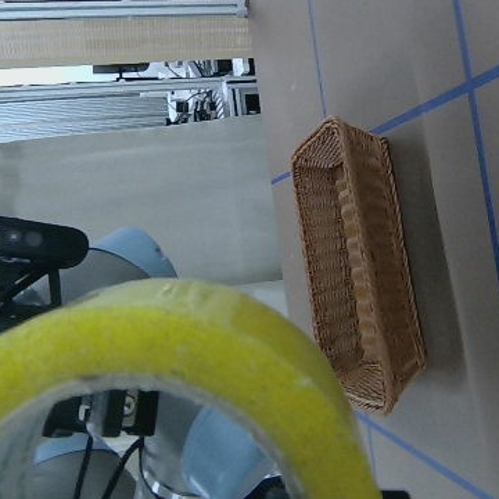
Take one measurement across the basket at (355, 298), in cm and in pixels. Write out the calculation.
True size ≈ 33.6 cm
Edge pixels: (329, 117), (382, 412)
Apparent size = √((382 − 329)² + (412 − 117)²) = 300 px
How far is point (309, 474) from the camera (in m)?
0.11
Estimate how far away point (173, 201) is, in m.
1.86
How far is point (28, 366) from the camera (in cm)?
11.3
